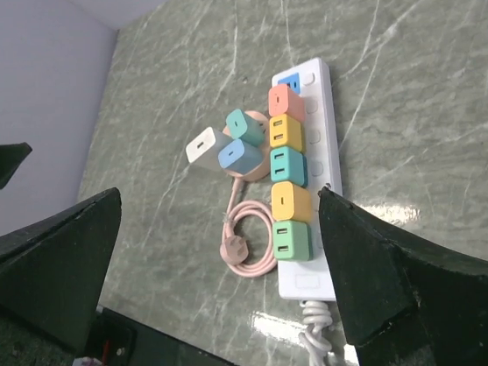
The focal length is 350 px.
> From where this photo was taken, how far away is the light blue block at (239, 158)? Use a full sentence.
The distance between the lens and the light blue block at (239, 158) is 44.1 centimetres.
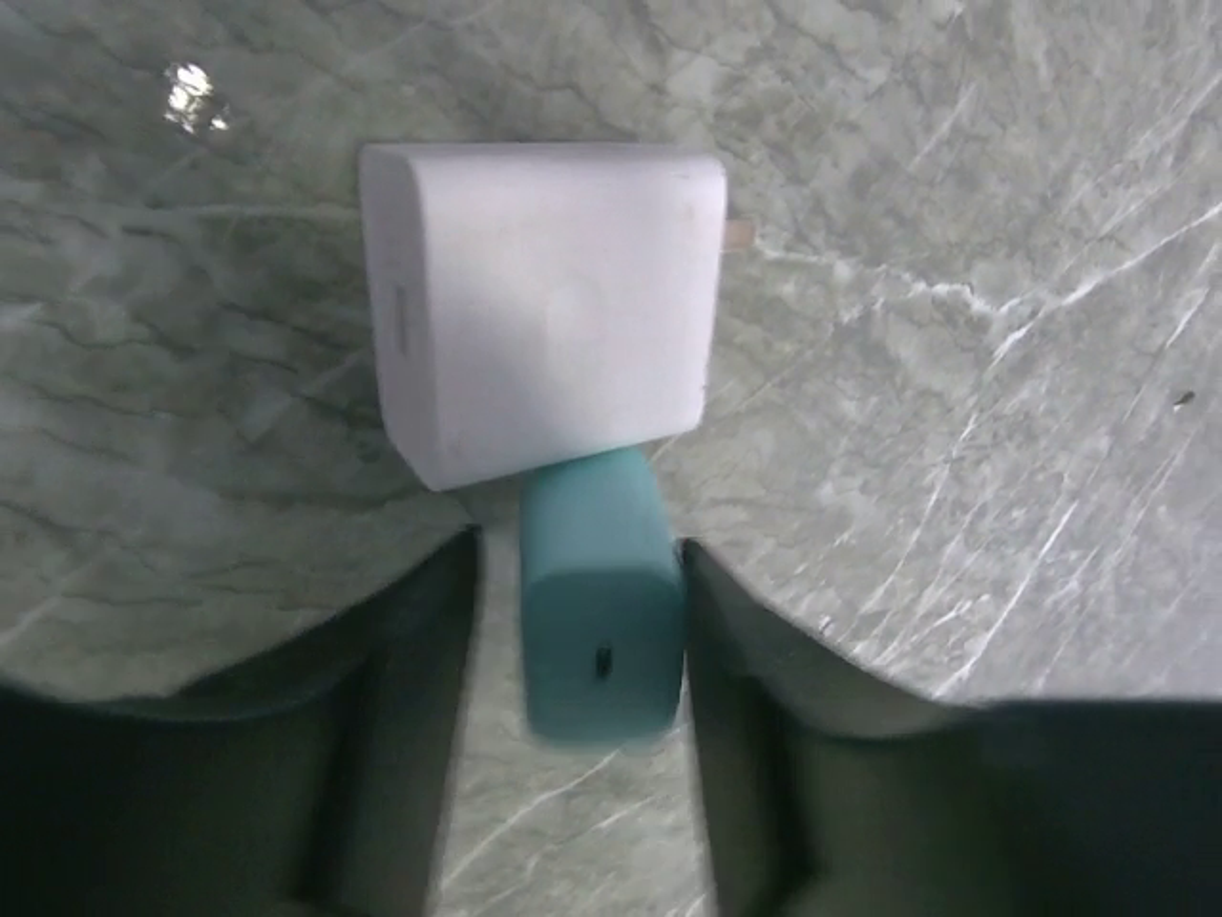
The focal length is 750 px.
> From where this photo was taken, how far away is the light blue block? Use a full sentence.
The distance between the lens and the light blue block is 11.7 centimetres.
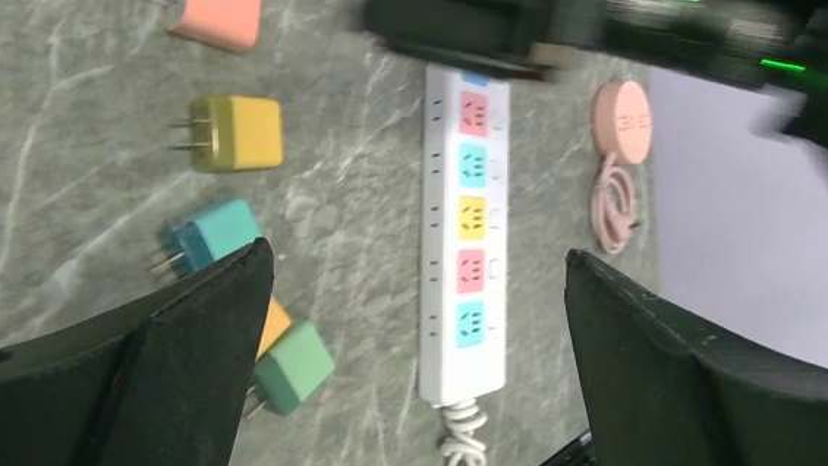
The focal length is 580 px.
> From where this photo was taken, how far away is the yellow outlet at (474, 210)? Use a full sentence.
The distance between the lens and the yellow outlet at (474, 210) is 46.1 centimetres.
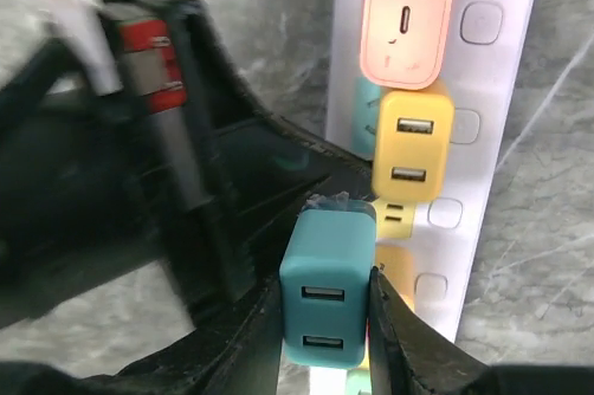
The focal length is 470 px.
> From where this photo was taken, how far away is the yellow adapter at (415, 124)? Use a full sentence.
The distance between the lens and the yellow adapter at (415, 124) is 16.0 centimetres.
